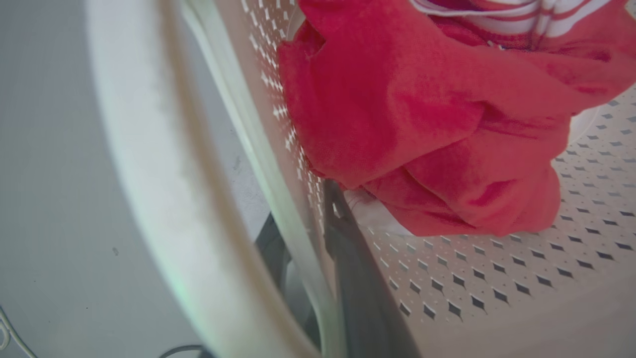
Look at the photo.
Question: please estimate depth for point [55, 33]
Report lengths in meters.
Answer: The depth is 0.376 m.

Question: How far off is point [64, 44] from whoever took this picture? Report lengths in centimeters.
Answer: Point [64, 44] sits about 37.9 cm away.

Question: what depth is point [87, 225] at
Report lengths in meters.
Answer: Around 0.420 m.

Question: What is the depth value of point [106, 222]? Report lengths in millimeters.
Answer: It's roughly 422 mm from the lens.

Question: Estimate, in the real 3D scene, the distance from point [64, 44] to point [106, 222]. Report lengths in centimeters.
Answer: Around 30.8 cm.

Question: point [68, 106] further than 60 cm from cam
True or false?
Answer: false

